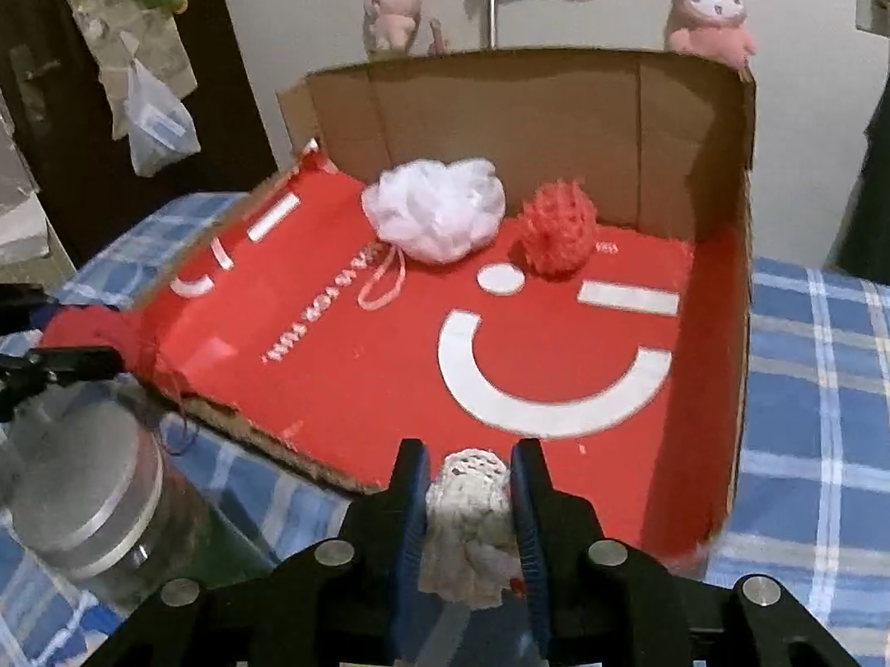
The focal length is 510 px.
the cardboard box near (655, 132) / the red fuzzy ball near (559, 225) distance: 0.098 metres
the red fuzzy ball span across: 0.049 metres
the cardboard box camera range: 0.305 metres
